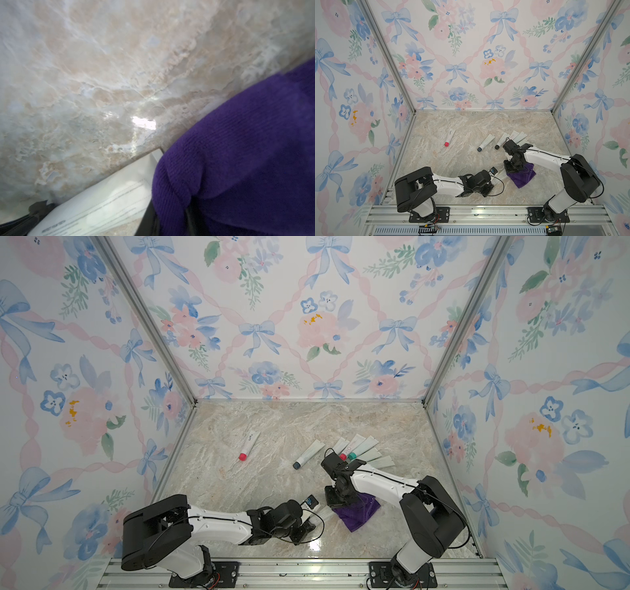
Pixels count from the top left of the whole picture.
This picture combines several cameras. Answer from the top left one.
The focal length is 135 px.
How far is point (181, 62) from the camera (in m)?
0.07
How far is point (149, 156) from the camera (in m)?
0.10
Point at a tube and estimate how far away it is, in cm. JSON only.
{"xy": [98, 209], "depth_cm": 10.9}
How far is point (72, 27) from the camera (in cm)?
7.3
